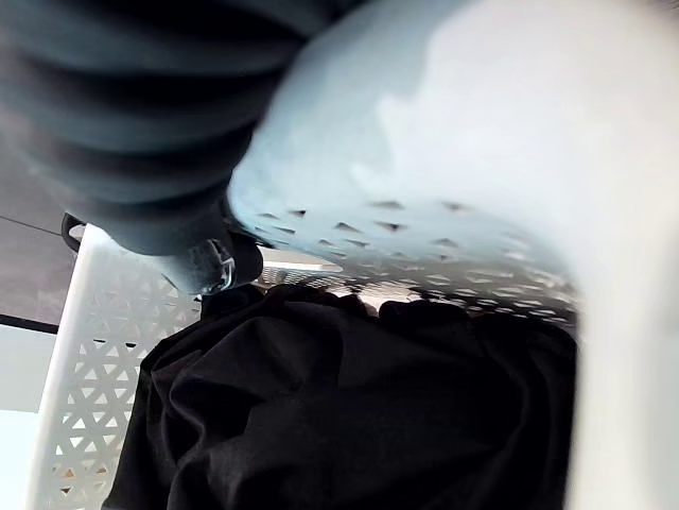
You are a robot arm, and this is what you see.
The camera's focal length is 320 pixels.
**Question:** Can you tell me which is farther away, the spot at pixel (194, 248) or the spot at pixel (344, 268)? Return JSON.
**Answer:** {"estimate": "spot at pixel (344, 268)"}

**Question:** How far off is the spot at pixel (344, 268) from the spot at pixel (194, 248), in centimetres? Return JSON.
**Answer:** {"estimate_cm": 5.2}

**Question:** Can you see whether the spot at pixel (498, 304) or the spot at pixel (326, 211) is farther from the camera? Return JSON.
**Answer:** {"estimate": "spot at pixel (498, 304)"}

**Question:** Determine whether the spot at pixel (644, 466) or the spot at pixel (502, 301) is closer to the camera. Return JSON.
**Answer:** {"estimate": "spot at pixel (644, 466)"}

